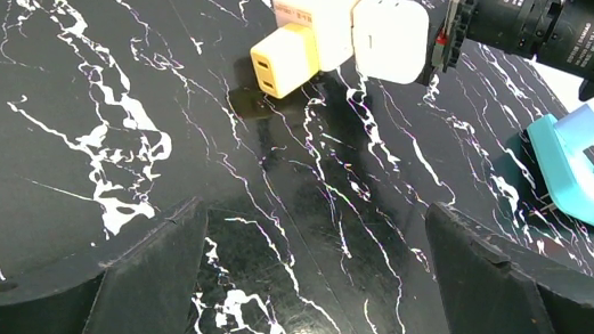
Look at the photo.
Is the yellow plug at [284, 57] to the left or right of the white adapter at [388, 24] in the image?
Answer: left
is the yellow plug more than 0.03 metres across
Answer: Yes.
